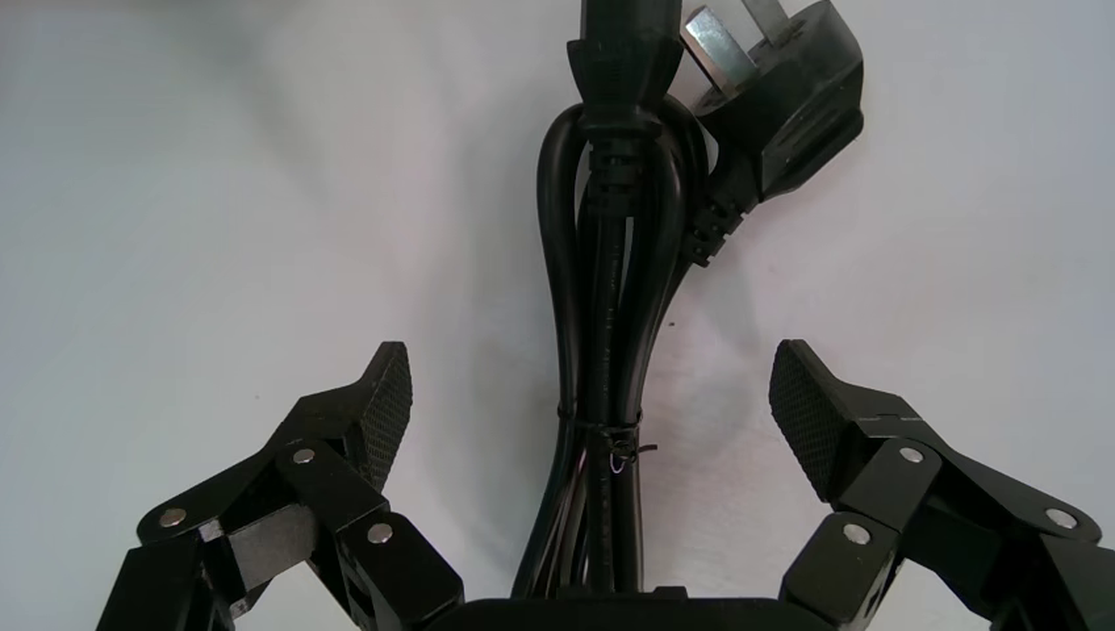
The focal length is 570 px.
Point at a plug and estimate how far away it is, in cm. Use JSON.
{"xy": [780, 115], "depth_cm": 12.3}
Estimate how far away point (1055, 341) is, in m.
0.151
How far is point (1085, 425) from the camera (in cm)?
15.4
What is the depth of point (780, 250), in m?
0.161
